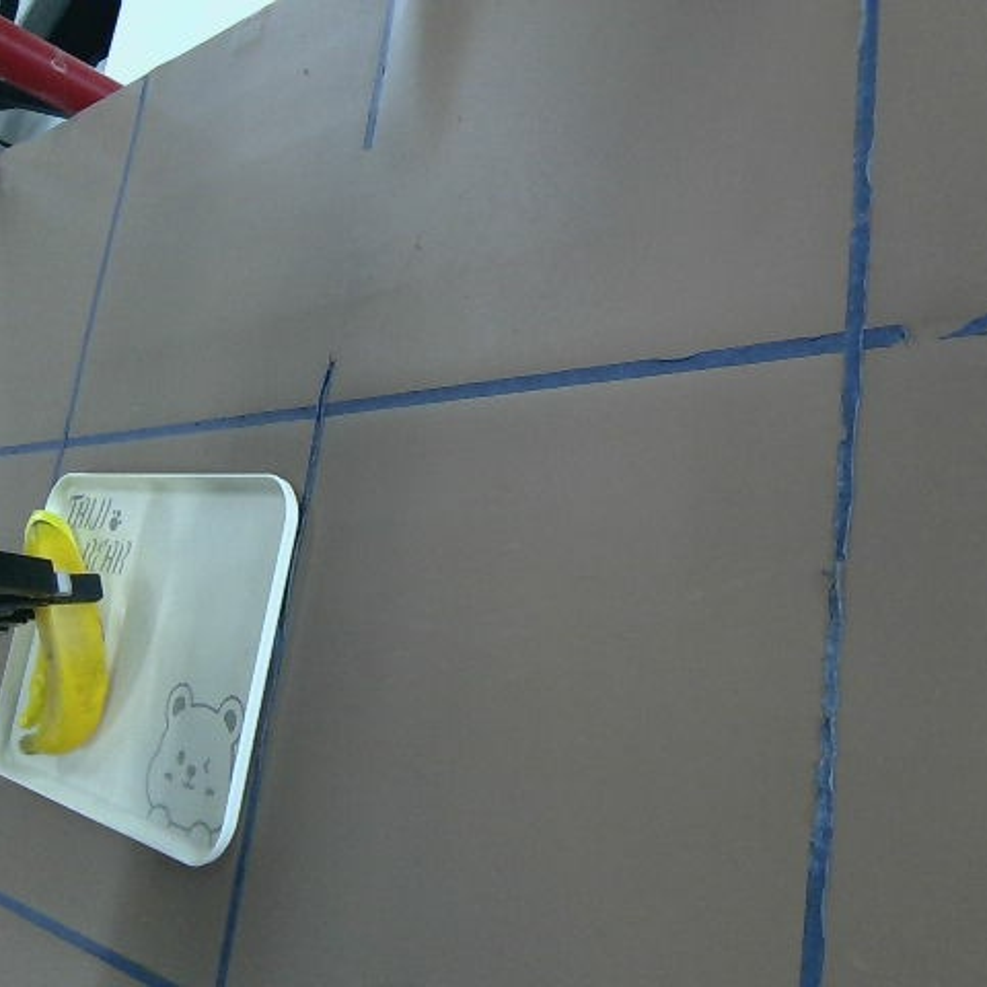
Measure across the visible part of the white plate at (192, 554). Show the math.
Actual size ≈ 27.0 cm
Edge pixels: (104, 823), (176, 475)
Size in the image = √((176 − 104)² + (823 − 475)²) = 355 px
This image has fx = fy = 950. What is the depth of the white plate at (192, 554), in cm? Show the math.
Distance from the camera = focal length × actual size / size in the image = 950 × 27.0 / 355 = 72.3 cm
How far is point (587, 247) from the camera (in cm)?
55.7
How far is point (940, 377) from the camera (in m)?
0.41
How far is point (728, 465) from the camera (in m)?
0.47
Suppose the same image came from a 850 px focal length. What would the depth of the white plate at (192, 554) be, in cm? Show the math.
Distance from the camera = focal length × actual size / size in the image = 850 × 27.0 / 355 = 64.6 cm
